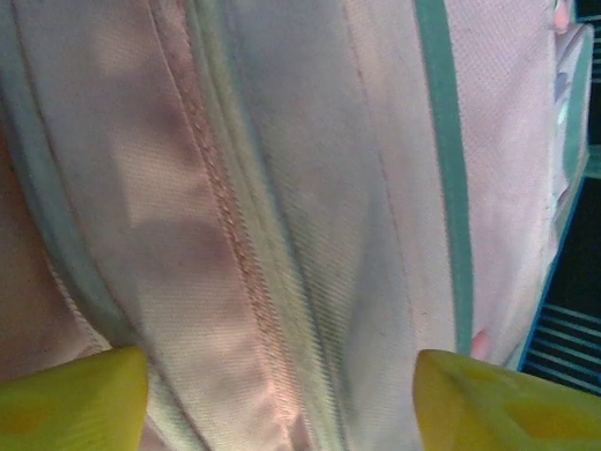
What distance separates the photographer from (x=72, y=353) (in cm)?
9.3

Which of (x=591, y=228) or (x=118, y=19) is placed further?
(x=591, y=228)

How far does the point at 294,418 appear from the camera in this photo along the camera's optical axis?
0.409 ft

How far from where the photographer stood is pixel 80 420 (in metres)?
0.07

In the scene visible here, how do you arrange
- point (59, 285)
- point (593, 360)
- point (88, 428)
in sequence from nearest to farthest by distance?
point (88, 428)
point (59, 285)
point (593, 360)

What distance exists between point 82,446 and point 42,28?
0.07 metres

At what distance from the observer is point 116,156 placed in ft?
0.28

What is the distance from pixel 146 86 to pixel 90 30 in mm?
14

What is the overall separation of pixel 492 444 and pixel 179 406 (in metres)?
0.07

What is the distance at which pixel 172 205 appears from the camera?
93mm

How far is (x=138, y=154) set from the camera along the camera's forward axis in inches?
3.42

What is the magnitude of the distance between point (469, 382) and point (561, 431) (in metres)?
0.01

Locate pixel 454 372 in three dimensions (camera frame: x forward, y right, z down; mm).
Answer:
(80, 27, 25)

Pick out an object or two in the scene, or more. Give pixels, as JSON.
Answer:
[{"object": "bag", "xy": [251, 163]}]

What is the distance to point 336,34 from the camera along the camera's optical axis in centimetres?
9.6

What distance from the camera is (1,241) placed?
0.269ft

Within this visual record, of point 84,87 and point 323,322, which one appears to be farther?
point 323,322

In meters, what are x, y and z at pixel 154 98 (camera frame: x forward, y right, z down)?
(0.086, -0.029, -0.025)
